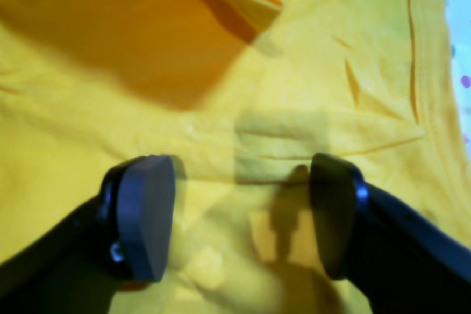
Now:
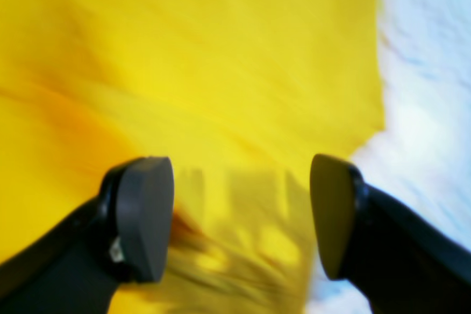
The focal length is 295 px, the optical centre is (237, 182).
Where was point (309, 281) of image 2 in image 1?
out of view
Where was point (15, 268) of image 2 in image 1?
on the gripper
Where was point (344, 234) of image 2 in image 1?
on the gripper
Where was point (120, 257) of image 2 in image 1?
on the gripper
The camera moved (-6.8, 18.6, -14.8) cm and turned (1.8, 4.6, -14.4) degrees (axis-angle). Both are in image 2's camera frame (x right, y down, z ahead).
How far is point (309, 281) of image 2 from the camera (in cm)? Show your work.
Match in image 1: out of view, so can't triangulate
Estimated depth ≈ 19.7 cm
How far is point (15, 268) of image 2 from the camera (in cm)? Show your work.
Match in image 1: it moves with the camera, so can't triangulate
Estimated depth ≈ 6.1 cm
